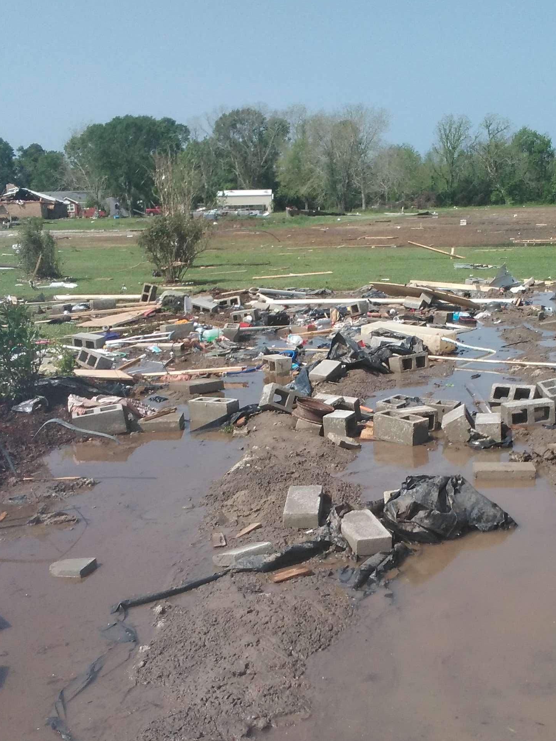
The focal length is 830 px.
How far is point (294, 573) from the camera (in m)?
6.766
